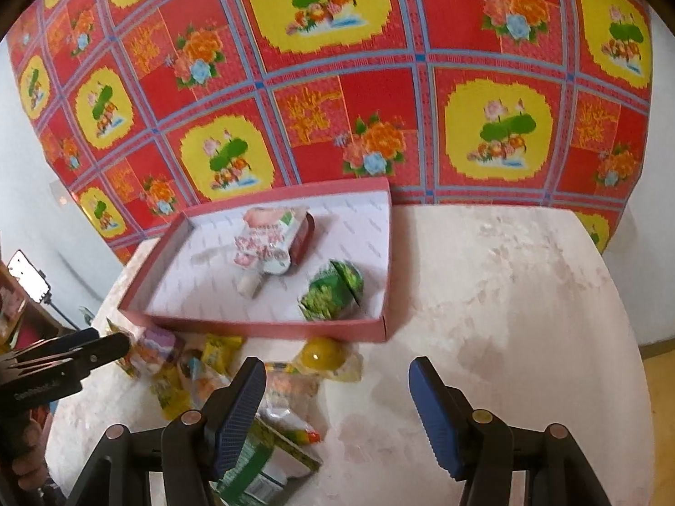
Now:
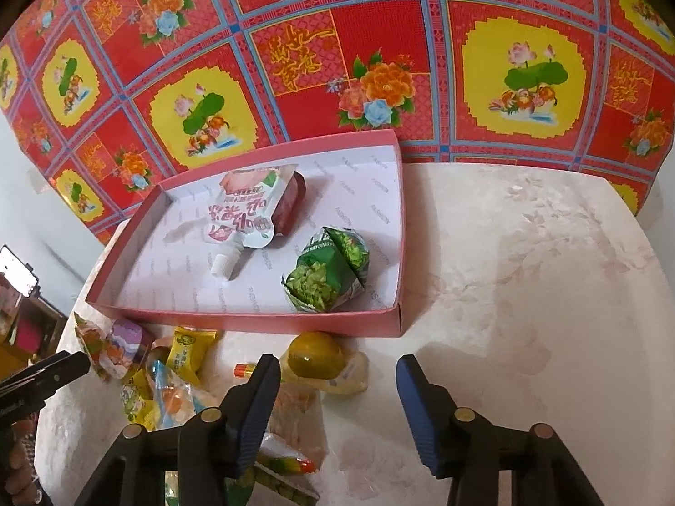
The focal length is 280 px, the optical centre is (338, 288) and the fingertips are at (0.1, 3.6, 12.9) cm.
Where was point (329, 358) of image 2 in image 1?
[332, 356]
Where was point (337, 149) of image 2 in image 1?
[341, 193]
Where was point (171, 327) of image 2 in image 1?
[201, 333]
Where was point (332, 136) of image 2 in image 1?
[336, 182]
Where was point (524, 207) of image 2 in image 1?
[492, 242]
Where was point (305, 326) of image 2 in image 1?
[314, 332]
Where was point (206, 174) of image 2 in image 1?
[228, 207]
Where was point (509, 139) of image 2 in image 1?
[485, 183]
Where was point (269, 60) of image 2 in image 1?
[287, 115]
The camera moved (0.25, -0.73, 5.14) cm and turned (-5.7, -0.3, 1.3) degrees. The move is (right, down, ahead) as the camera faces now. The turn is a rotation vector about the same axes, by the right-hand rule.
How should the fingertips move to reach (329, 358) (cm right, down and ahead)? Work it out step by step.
Match in image 1: (332, 356)
Lens distortion: small
With the camera's turn undone = (332, 356) rotated by (5.7, 0.3, -1.3) degrees = (335, 327)
Disparity in y = 327 - 358 = -31 px
Pixels from centre = 327 - 288 = 39 px
Depth = (focal length × move down - pixels from centre × move ahead) / disparity = (280 × (-0.73) - 39 × 5.14) / (-31) = (-204.4 - 200.46) / (-31) = -404.86 / (-31) = 13.1 cm
Right of the camera ≈ -0.4 cm
Down from the camera ≈ 3.4 cm
Offset = (right, down, depth) - fingertips = (-0.4, 3.4, 13.1) - (0.1, 3.6, 12.9) = (-0.5, -0.2, 0.2) cm
If I closed now, would that point be between the fingertips? yes
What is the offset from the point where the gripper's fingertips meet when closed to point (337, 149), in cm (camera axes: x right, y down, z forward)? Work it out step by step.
Match in image 1: (341, 193)
Lens distortion: too large to triangulate
Estimated depth ≈ 22.9 cm
Right of the camera ≈ -0.1 cm
Down from the camera ≈ -12.4 cm
Offset = (right, down, depth) - fingertips = (-0.1, -12.4, 22.9) - (0.1, 3.6, 12.9) = (-0.2, -16.0, 10.0) cm
If I closed now, would that point be between the fingertips? no
